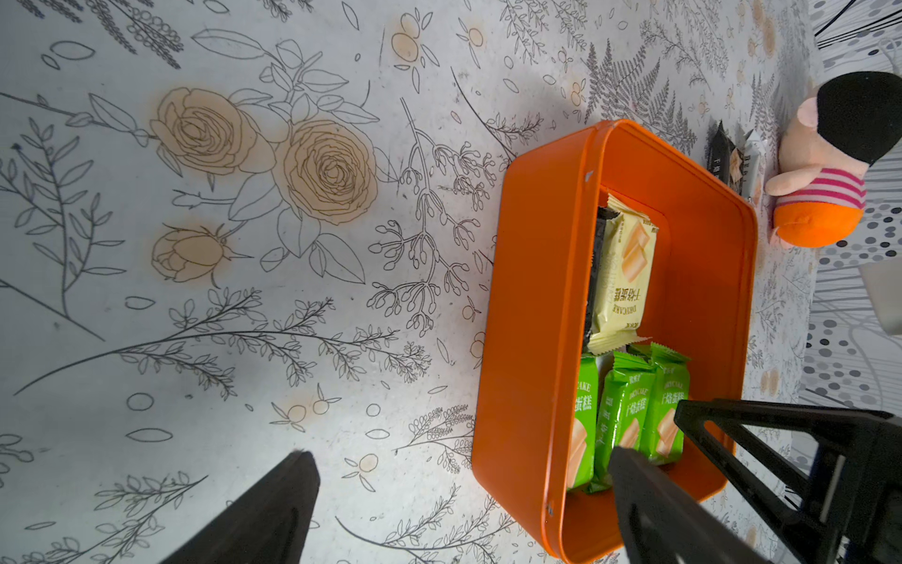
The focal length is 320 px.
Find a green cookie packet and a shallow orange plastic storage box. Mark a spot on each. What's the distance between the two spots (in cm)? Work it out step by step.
Green cookie packet: pixel (662, 435), depth ≈ 22.0 cm
Shallow orange plastic storage box: pixel (562, 179), depth ≈ 14.3 cm
Offset across the image ≈ 17.2 cm
Depth offset = 22.0 − 14.3 = 7.7 cm
Total distance = √(offset across the image² + depth offset²) = √(17.2² + 7.7²) = 18.8 cm
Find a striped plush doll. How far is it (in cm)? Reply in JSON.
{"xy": [812, 191], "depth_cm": 36.8}
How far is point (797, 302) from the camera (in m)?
0.50
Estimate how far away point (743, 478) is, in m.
0.17
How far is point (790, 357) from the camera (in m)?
0.50
